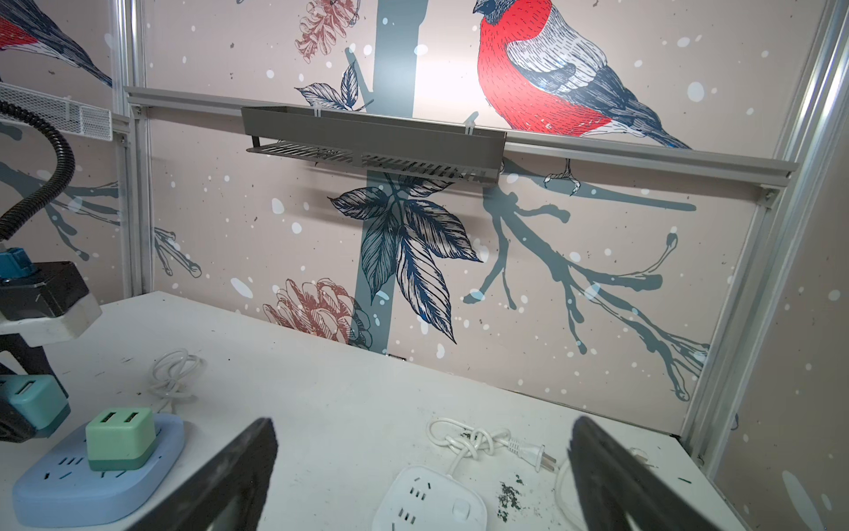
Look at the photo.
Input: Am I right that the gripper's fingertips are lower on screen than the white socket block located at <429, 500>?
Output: No.
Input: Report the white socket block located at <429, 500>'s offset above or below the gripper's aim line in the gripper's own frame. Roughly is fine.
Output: Down 246 millimeters.
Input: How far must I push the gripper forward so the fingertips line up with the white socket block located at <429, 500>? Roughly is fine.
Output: 103 millimeters.
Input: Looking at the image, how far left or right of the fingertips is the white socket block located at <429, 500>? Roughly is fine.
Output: Right 9 millimeters.
